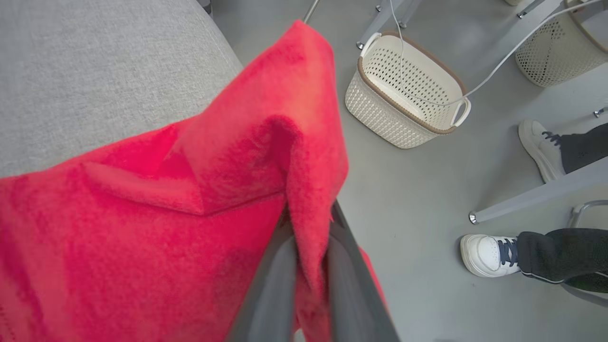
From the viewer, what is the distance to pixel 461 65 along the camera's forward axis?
960 millimetres

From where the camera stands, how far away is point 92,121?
0.17 metres

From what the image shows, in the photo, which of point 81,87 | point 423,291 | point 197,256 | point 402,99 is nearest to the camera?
point 197,256

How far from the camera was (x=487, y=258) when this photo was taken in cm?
63.8

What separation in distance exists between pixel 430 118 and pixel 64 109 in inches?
34.18

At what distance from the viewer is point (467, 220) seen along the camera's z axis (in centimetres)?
70.5

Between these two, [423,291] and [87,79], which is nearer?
[87,79]

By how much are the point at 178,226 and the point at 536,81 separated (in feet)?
5.07

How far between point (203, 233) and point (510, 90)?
1.33m

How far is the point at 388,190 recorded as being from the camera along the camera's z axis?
2.246 feet

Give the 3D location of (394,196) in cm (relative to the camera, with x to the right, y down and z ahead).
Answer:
(26.8, 7.8, 68.3)

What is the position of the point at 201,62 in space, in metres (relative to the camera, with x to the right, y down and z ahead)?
(-0.101, -0.106, 0.229)

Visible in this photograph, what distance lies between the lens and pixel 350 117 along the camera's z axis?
73.6cm

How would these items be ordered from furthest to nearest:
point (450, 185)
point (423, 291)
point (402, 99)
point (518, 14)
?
1. point (518, 14)
2. point (402, 99)
3. point (450, 185)
4. point (423, 291)

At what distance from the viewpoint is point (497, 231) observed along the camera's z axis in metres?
0.72

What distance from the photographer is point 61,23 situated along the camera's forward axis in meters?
0.19

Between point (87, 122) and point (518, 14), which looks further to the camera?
point (518, 14)

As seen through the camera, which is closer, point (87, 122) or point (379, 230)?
point (87, 122)

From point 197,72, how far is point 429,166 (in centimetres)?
74.1

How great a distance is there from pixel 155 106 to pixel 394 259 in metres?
0.60

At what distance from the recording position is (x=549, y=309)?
60.3 cm

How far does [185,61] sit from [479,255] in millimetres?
816

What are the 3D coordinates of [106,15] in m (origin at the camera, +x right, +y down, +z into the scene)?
(-0.184, -0.144, 0.208)
